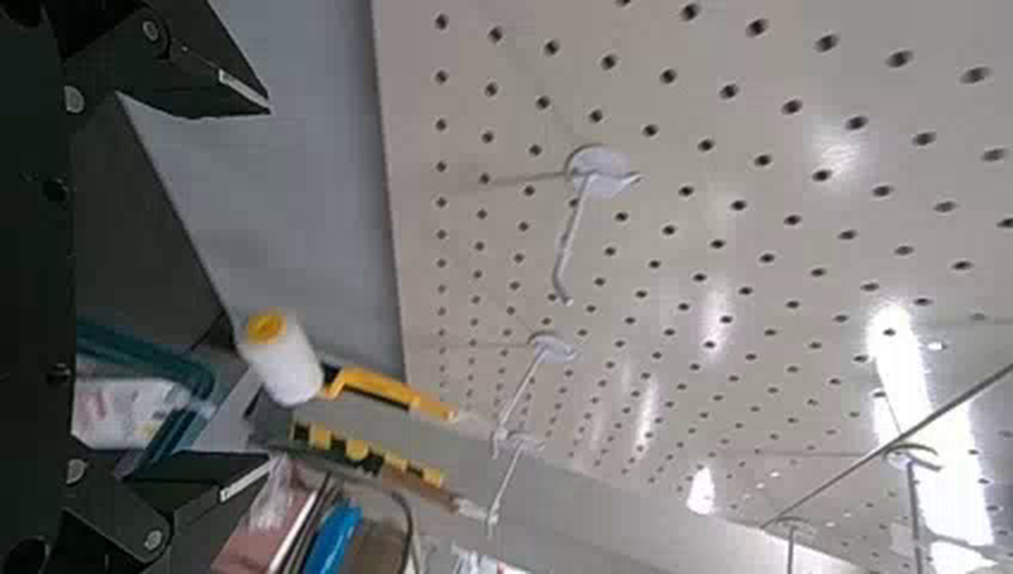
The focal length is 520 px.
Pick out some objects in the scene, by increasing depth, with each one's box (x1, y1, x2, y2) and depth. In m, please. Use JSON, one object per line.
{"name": "white pegboard", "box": [375, 0, 1013, 524], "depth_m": 0.255}
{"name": "white pegboard hook", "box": [552, 146, 643, 306], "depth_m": 0.291}
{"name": "black yellow striped tool", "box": [318, 364, 459, 421], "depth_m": 0.396}
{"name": "white pegboard hook", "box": [490, 332, 576, 459], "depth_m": 0.418}

